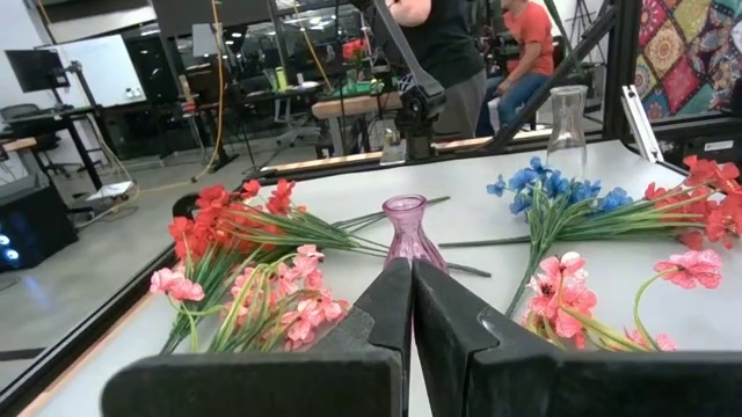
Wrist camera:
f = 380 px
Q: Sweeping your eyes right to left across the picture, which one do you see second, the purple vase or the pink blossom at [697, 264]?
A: The purple vase
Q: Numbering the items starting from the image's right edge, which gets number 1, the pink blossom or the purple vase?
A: The pink blossom
